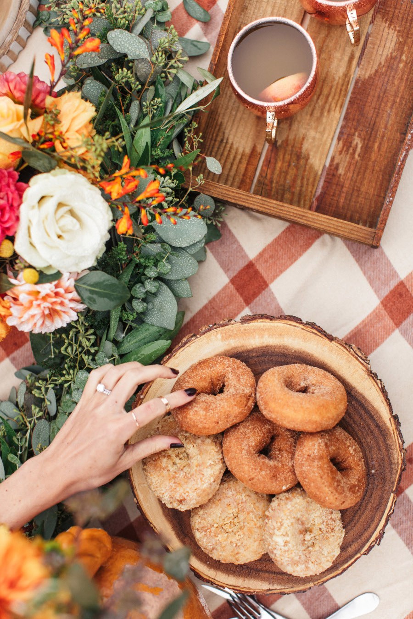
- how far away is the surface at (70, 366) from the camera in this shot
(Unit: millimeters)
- 661 millimeters
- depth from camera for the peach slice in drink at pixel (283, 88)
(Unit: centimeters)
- 63.5 centimeters
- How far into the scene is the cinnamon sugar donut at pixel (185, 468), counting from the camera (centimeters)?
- 61.0 centimeters
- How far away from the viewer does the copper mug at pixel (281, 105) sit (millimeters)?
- 620 millimeters
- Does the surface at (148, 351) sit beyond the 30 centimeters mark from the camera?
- Yep
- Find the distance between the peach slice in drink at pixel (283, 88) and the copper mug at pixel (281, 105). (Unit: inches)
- 1.0 inches
